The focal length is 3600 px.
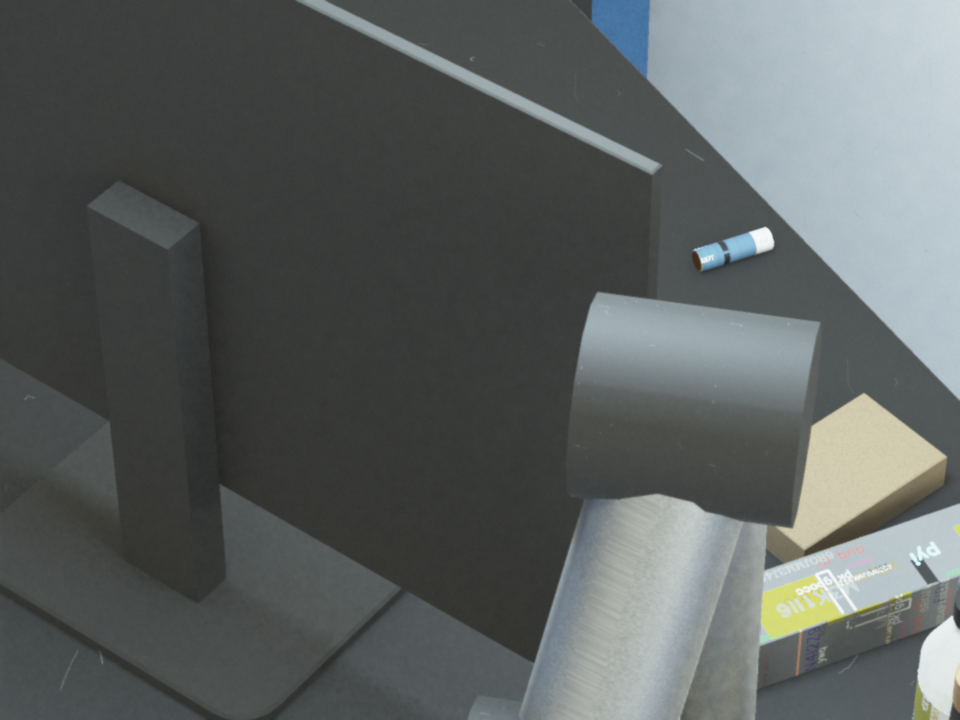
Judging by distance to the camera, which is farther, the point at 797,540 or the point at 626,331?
the point at 797,540

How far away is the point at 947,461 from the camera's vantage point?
6.934ft

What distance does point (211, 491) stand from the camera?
197.8cm

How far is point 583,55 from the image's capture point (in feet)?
7.811

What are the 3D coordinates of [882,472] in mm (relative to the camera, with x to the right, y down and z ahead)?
(231, 65, 2073)

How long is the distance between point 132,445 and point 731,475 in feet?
1.874

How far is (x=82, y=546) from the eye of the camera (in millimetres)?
2053

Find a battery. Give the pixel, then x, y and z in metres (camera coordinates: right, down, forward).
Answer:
(732, 249), at (0.156, -0.068, 2.227)

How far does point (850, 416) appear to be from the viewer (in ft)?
6.906

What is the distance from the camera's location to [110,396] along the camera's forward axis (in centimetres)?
195.1

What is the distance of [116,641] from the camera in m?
2.002

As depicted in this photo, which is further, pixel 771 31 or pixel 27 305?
pixel 771 31

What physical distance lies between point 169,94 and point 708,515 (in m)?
0.439

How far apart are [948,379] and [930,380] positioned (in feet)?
2.369

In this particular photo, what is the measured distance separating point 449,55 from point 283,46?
66.9 centimetres

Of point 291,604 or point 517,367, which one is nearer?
point 517,367

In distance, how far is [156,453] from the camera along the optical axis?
195.6 cm

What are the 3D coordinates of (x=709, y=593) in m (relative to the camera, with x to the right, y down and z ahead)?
(0.097, 0.099, 1.523)
